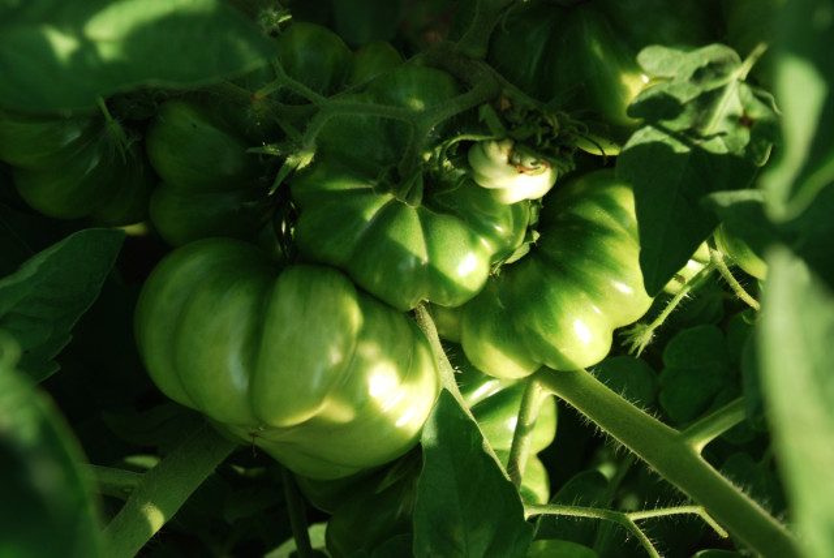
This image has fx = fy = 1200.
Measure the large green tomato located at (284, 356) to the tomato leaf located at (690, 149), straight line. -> 14.3 centimetres or so.
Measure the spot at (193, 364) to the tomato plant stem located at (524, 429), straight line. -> 12.3 centimetres or so.
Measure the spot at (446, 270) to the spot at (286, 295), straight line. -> 5.7 centimetres or so.
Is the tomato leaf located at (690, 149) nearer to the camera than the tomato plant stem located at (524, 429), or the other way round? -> The tomato leaf is the nearer one.
